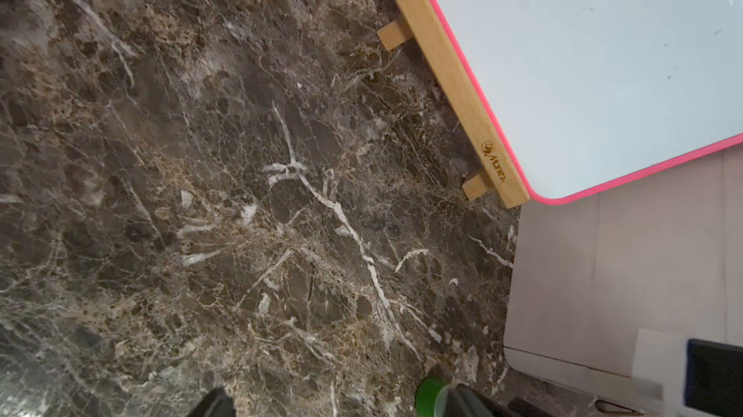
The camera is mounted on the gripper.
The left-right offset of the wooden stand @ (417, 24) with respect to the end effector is 6.0cm right.
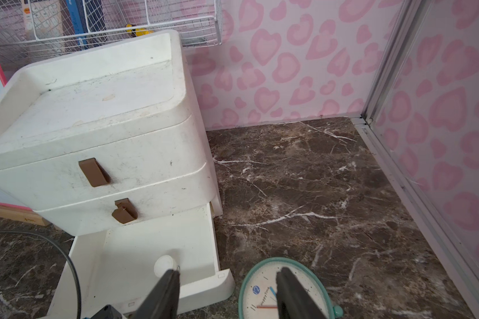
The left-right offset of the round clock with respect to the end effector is 4.6cm right.
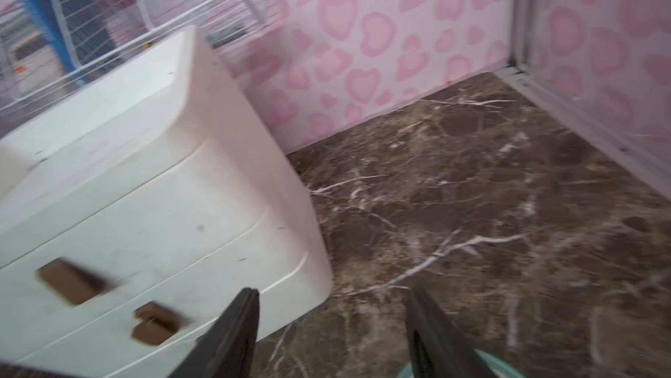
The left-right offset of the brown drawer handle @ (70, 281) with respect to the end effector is 17.8cm left.
